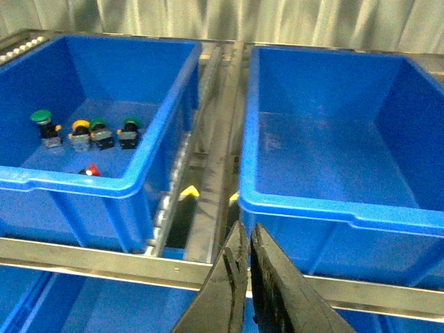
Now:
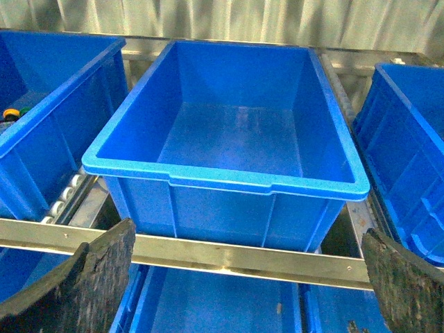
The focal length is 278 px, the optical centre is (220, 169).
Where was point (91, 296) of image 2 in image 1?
on the gripper
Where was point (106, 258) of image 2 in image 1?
on the gripper
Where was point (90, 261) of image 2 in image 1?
on the gripper
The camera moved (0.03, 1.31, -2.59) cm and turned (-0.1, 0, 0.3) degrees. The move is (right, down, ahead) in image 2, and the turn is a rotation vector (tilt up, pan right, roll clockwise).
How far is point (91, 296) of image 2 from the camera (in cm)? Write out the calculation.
Match in image 1: it moves with the camera, so can't triangulate
Estimated depth ≈ 7.3 cm
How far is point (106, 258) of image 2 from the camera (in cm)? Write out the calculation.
Match in image 1: it moves with the camera, so can't triangulate
Estimated depth ≈ 8.0 cm
